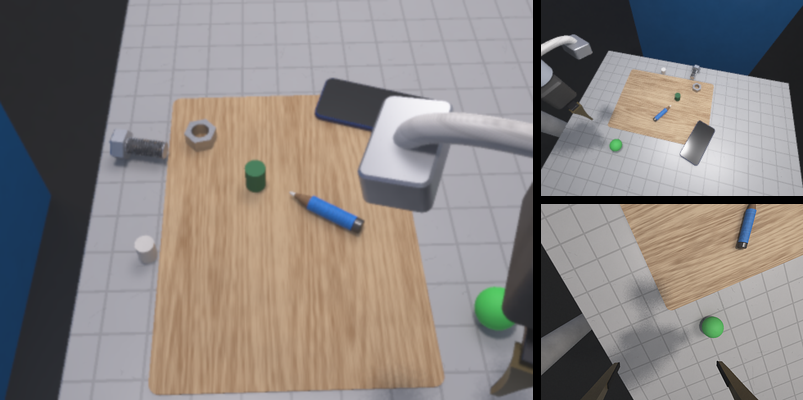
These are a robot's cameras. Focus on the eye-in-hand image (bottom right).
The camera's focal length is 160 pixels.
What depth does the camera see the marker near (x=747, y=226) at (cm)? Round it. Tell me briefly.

I'd estimate 26cm.

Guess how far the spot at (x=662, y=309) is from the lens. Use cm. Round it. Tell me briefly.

The depth is 30cm.

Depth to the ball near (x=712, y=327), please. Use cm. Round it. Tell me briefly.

Estimated at 27cm.

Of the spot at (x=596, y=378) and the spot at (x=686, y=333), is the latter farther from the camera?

No

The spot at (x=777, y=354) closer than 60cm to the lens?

Yes

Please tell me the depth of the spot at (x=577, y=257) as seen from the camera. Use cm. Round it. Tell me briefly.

Close to 27cm.

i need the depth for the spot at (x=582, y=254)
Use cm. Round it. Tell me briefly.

It's about 27cm away.

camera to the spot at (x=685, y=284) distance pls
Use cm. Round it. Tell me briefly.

About 29cm from the camera.

